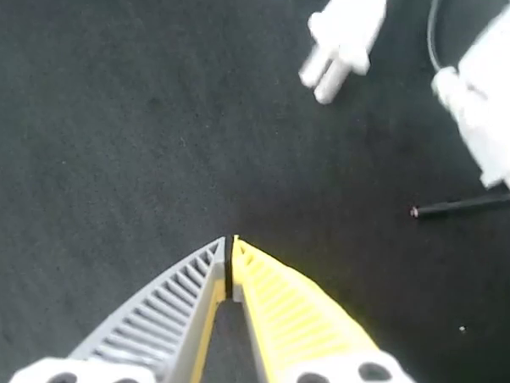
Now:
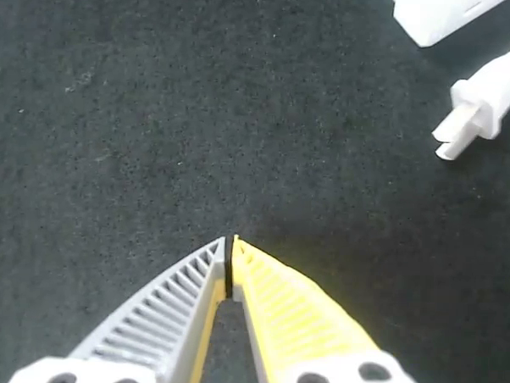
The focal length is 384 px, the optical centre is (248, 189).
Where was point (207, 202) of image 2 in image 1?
[102, 193]
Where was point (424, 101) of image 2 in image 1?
[295, 42]
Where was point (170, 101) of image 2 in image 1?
[42, 96]
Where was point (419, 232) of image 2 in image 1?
[313, 176]
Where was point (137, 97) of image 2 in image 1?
[8, 99]
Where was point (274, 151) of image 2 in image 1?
[157, 125]
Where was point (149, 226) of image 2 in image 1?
[48, 230]
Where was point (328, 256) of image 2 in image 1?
[230, 219]
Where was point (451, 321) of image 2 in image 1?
[358, 256]
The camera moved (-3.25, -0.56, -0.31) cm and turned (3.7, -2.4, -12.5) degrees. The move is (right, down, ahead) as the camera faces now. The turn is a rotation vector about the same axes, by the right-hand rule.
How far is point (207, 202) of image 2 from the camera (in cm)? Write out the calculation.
In image 1: (102, 193)
Lens distortion: small
Corrected for the turn = (102, 193) rotated by (-3.7, 2.4, 12.5) degrees = (120, 188)
Shift in x = 120 - 207 = -87 px
Pixels from centre = 120 - 248 = -128 px
Depth = (focal length * move right - pixels from centre * move ahead) / shift = (384 * (-3.25) - (-128) * (-0.31)) / (-87) = (-1248 - 39.68) / (-87) = -1287.68 / (-87) = 14.8 cm
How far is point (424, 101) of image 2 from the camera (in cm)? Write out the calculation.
In image 1: (295, 42)
Lens distortion: small
Corrected for the turn = (295, 42) rotated by (-3.7, 2.4, 12.5) degrees = (338, 84)
Shift in x = 338 - 424 = -86 px
Pixels from centre = 338 - 248 = 90 px
Depth = (focal length * move right - pixels from centre * move ahead) / shift = (384 * (-3.25) - 90 * (-0.31)) / (-86) = (-1248 - (-27.9)) / (-86) = -1220.1 / (-86) = 14.2 cm
